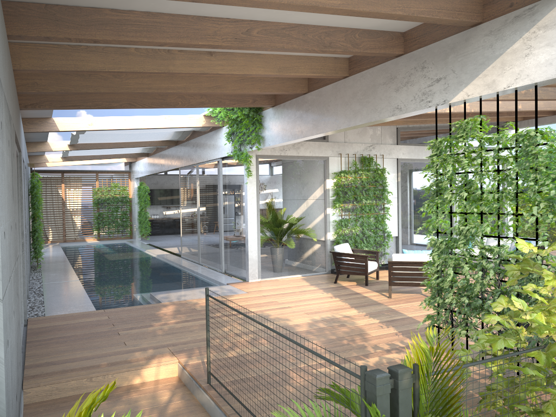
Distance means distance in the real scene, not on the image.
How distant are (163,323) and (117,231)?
1586 cm

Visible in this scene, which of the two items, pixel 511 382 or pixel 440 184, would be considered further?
pixel 440 184

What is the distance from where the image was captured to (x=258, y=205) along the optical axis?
10.1 meters

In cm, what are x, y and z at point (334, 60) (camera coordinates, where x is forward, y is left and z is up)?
(659, -78, 203)

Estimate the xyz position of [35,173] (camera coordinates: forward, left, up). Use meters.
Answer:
(12.69, 6.40, 0.92)

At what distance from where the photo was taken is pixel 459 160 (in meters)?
5.01

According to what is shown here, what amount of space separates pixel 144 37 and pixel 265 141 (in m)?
4.87

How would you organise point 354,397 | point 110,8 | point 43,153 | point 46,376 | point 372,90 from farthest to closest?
point 43,153
point 372,90
point 46,376
point 110,8
point 354,397

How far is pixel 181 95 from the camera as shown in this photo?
26.2 feet

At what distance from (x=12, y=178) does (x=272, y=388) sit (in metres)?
2.89

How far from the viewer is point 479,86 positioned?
472cm

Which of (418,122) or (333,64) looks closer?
(333,64)

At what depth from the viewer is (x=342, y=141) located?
11.1 metres

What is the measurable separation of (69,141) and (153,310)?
311 inches

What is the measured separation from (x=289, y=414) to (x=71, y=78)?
525cm

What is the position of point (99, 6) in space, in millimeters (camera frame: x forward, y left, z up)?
(4136, 1537, 1737)

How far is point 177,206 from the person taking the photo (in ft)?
81.2

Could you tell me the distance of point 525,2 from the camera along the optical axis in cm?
428

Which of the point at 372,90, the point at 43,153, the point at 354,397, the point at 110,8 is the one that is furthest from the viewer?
the point at 43,153

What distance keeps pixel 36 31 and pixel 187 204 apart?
10183 mm

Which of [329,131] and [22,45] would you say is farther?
[329,131]

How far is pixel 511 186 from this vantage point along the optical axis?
176 inches

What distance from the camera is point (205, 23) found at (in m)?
4.60
